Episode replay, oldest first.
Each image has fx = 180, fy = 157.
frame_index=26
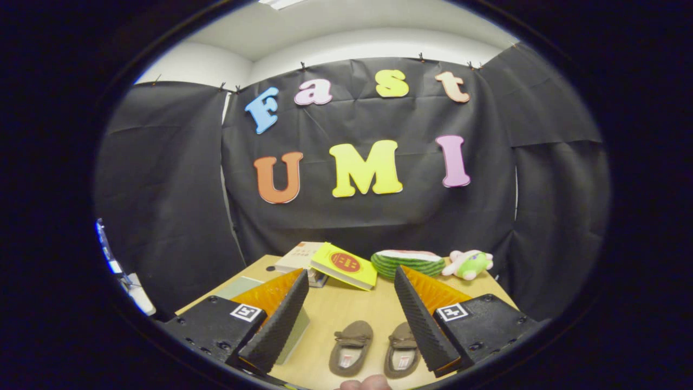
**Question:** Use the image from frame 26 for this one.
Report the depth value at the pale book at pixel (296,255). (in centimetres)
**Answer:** 72.1 cm.

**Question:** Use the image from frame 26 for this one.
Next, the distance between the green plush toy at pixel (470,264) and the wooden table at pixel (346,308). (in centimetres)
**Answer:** 48.7 cm.

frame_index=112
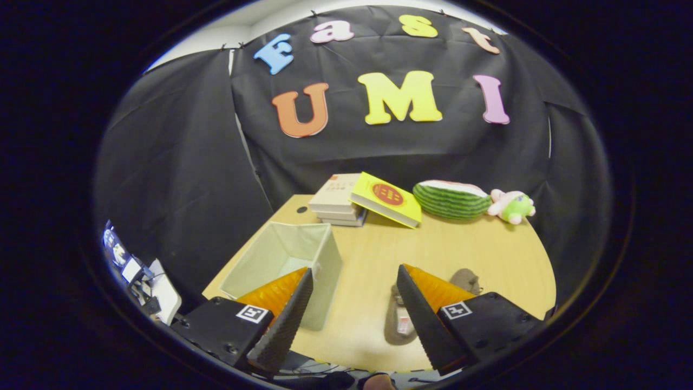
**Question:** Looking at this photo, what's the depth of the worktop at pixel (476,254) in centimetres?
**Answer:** 42.1 cm.

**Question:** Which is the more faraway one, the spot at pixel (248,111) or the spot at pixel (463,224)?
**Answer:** The spot at pixel (248,111).

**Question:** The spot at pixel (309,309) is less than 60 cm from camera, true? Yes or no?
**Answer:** Yes.

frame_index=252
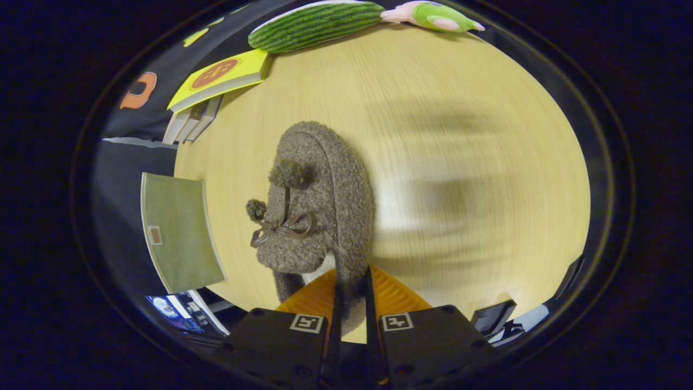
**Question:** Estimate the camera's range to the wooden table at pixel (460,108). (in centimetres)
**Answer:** 13.8 cm.

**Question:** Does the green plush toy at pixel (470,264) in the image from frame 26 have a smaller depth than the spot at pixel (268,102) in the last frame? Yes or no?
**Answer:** No.

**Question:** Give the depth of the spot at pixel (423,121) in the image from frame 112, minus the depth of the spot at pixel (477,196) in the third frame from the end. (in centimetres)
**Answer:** -12.5 cm.

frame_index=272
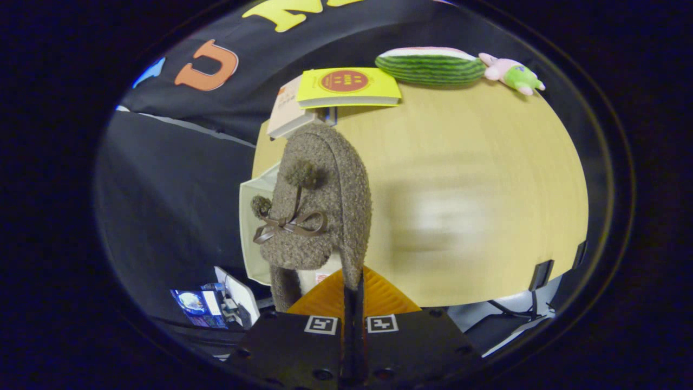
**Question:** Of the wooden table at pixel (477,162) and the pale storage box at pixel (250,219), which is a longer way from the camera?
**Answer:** The pale storage box.

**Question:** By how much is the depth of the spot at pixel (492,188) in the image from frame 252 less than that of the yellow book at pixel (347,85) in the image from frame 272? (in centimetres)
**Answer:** 24.4 cm.

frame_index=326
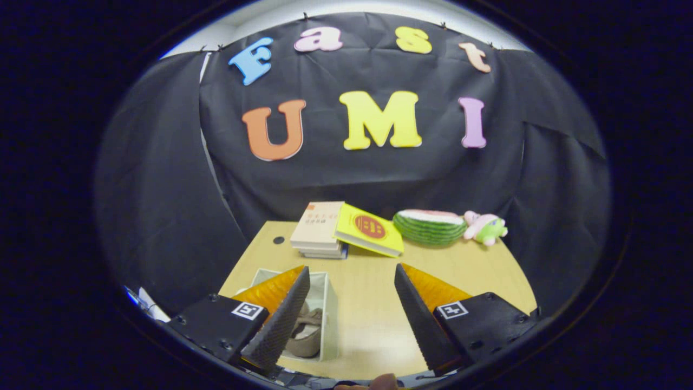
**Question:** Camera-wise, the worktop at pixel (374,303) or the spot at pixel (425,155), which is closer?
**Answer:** The worktop at pixel (374,303).

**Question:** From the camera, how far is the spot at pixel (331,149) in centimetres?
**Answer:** 78.2 cm.

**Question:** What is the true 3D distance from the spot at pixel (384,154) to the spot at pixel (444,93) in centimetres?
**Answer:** 49.0 cm.

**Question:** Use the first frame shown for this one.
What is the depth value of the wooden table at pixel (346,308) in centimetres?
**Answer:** 49.5 cm.

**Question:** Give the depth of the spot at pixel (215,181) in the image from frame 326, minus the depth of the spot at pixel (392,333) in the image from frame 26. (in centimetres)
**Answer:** 44.6 cm.

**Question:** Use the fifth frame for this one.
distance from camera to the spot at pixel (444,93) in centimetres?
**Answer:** 61.7 cm.

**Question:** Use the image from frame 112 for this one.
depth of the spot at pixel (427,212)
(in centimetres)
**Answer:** 69.0 cm.

